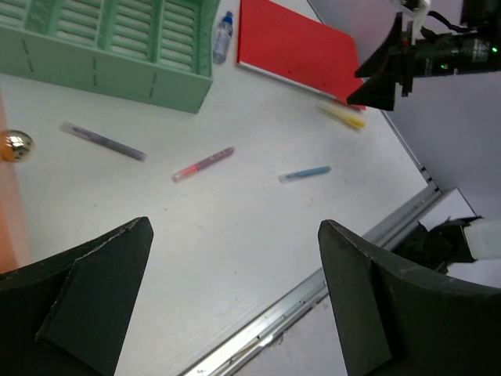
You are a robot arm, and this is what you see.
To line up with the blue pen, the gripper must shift right.
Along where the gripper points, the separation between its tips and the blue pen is 29.5 cm.
